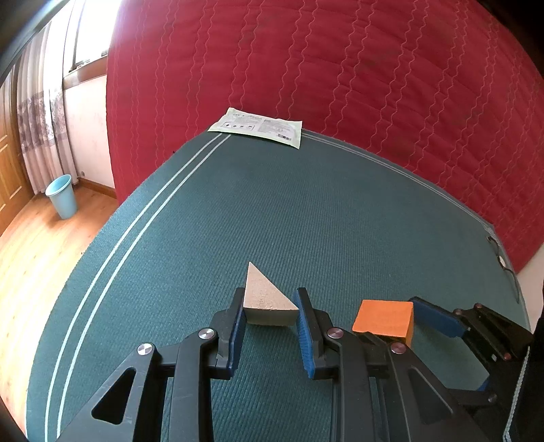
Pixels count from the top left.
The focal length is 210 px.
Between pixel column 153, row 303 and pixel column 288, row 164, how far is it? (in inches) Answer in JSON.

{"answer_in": 8.7}

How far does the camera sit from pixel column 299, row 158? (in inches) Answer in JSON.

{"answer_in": 10.9}

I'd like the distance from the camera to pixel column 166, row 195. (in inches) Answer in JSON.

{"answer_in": 7.2}

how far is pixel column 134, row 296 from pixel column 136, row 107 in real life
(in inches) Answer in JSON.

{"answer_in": 22.5}

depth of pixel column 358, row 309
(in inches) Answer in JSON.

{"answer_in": 5.6}

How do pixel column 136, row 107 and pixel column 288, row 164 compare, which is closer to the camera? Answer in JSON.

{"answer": "pixel column 288, row 164"}

